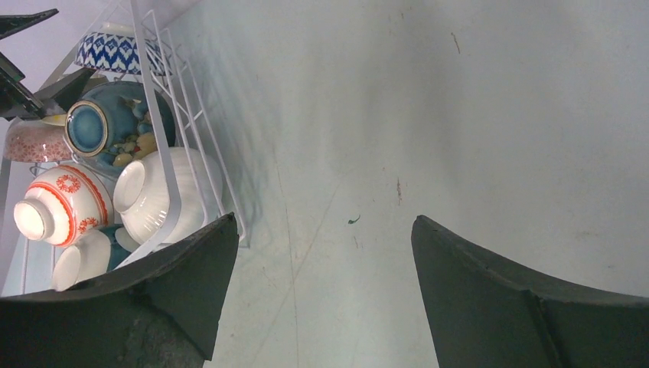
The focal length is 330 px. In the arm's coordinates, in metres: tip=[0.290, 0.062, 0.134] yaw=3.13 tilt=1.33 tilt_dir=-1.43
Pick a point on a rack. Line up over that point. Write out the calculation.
Rack: pixel (181, 80)
Where the gripper would land: (412, 260)
Error right in the picture ≈ -0.314 m
Error up in the picture ≈ 0.287 m
Picture right, in the arm's axes = (cos(yaw), sin(yaw)) = (cos(3.13), sin(3.13)) = (-1.000, 0.012)
Picture up, in the arm's axes = (-sin(yaw), cos(yaw)) = (-0.012, -1.000)
Move = error right × picture right + error up × picture up = -0.314 × (-1.000, 0.012) + 0.287 × (-0.012, -1.000) = (0.311, -0.291) m
Goal = tip + move = (0.290, 0.062) + (0.311, -0.291) = (0.601, -0.229) m
Length of the move = √(0.311² + (-0.291)²) = 0.426 m
Lined up already (within 0.02 m)? 0.426 ≥ 0.02, so no
